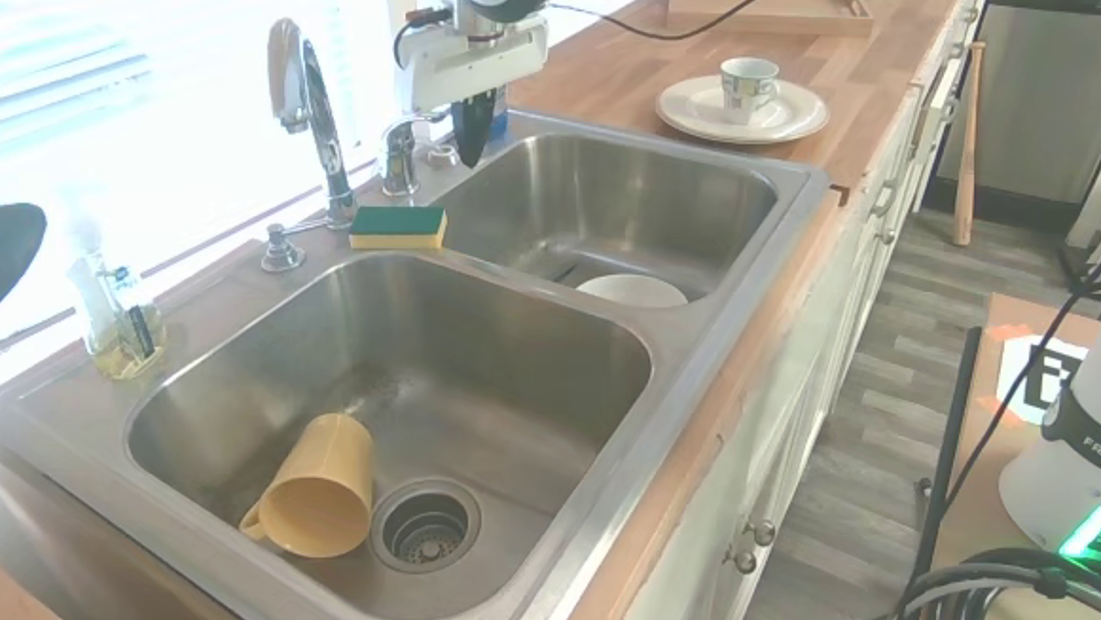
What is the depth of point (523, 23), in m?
0.803
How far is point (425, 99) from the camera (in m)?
0.768
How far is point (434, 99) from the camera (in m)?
0.777
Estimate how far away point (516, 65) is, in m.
0.841
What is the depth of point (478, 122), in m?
0.854
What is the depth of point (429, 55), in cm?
74.3
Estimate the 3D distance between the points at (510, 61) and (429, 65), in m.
0.117
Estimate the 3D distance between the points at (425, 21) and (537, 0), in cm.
16.3
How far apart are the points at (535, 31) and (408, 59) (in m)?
0.170
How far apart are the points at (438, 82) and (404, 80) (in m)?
0.038
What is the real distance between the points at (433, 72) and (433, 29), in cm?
4.2
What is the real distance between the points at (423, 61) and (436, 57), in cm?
1.9
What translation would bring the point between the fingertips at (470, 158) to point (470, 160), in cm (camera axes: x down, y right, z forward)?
0.4, 0.1, -1.5
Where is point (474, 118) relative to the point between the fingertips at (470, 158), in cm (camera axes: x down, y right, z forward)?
-3.9, 0.8, -4.5
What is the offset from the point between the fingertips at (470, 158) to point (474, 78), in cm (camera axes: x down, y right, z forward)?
-7.4, 1.1, -8.6
